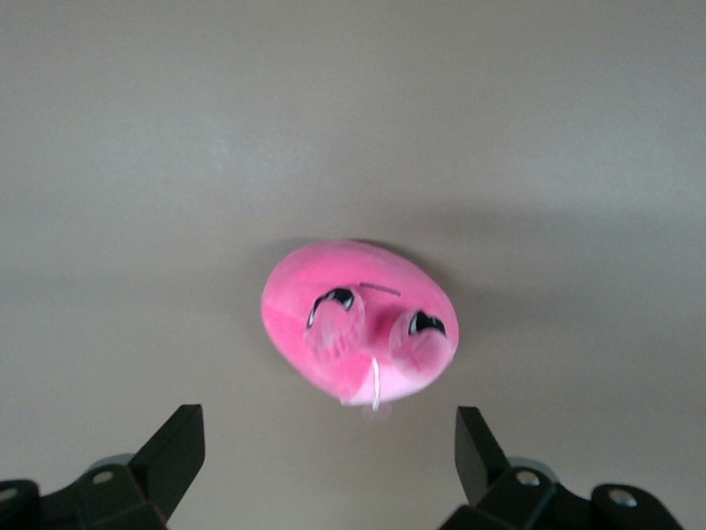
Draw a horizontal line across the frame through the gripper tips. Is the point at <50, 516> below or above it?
Below
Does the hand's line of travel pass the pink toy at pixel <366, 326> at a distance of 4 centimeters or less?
Yes
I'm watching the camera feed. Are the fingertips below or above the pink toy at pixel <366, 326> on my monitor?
Below
